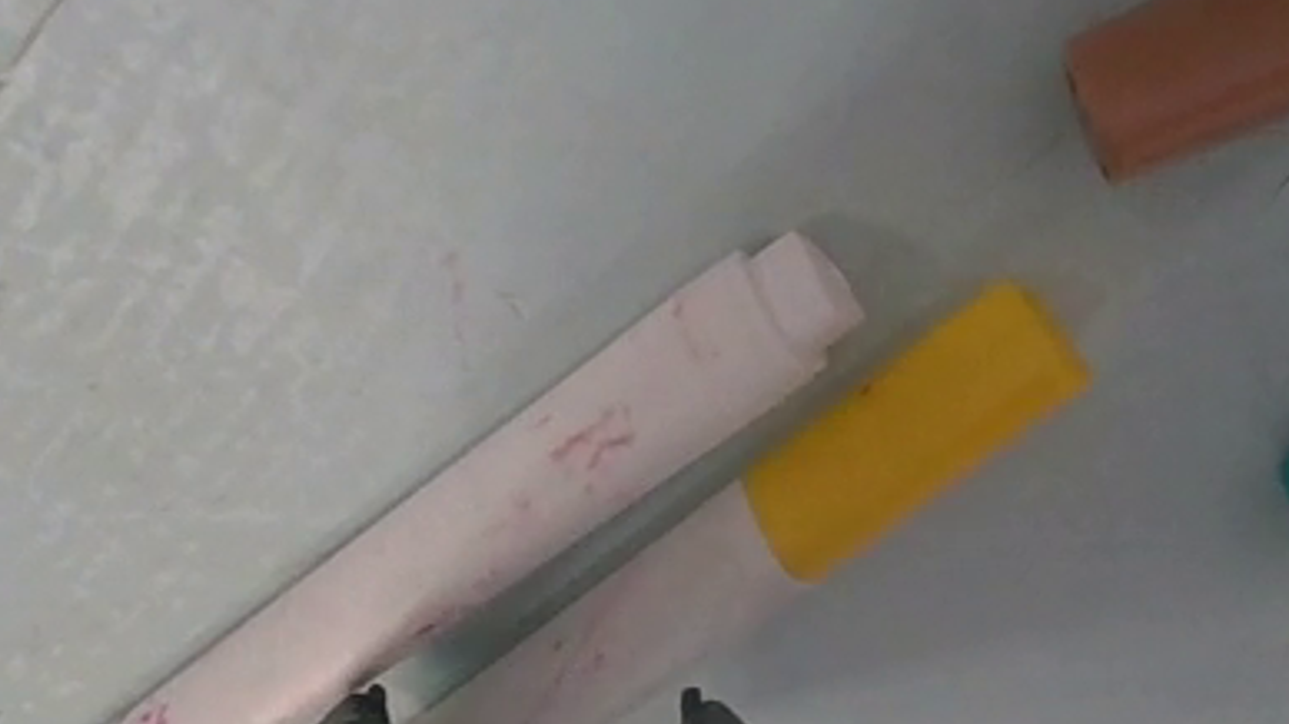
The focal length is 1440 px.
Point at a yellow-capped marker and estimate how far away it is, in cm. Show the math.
Position in the image: (908, 430)
Edge pixels: (678, 526), (753, 628)
Apparent size = sqrt((753 - 678)^2 + (628 - 526)^2) = 127 px
Physical size: about 1.2 cm
Distance = focal length * physical size / apparent size = 1440 * 1.2 / 127 = 13.6 cm
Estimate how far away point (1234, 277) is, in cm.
12.3
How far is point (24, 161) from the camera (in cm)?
12.5
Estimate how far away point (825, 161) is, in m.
0.119
